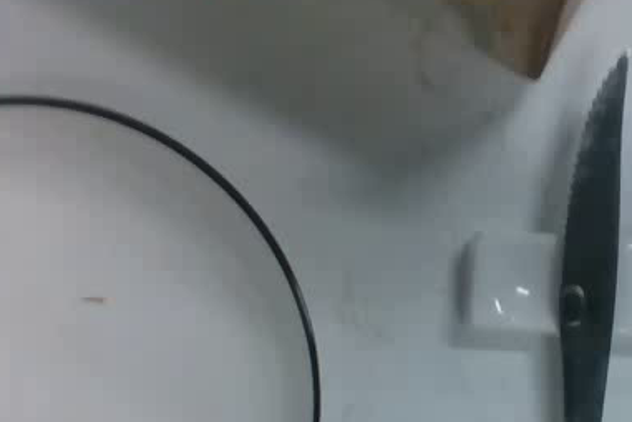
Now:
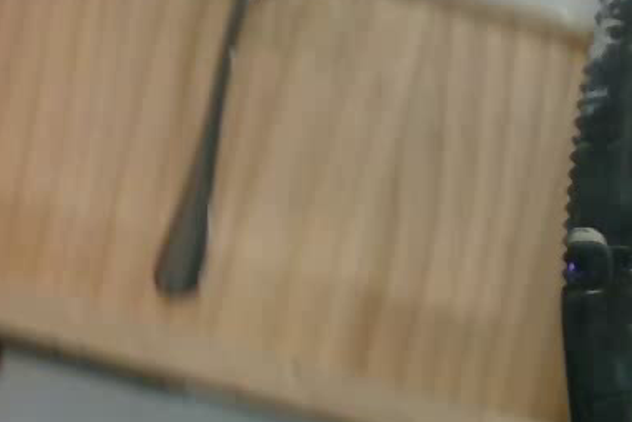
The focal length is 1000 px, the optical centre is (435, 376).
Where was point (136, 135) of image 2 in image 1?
out of view
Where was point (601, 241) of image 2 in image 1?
moved
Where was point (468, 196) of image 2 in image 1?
out of view
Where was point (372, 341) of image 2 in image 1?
out of view
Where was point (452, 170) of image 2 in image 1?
out of view
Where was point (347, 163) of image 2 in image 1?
out of view
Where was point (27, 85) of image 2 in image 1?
out of view
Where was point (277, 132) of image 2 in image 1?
out of view
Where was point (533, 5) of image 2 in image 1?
out of view
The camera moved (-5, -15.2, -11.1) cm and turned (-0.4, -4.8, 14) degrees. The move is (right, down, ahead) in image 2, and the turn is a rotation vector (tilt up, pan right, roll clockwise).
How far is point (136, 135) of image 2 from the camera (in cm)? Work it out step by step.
Match in image 1: out of view, so can't triangulate
Depth by eye ≈ 43.9 cm
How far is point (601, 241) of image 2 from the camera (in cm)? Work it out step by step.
Match in image 1: it moved, so can't triangulate
Depth by eye ≈ 16.0 cm
